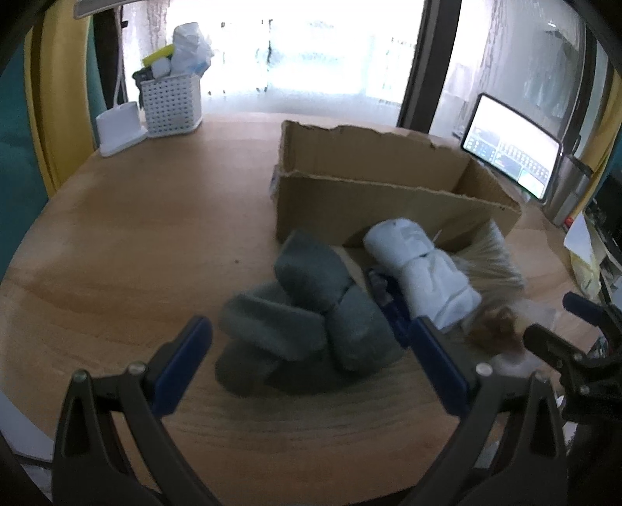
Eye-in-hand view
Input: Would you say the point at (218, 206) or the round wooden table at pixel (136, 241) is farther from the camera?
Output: The point at (218, 206)
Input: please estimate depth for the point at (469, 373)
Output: 6 cm
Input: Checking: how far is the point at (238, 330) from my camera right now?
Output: 12 cm
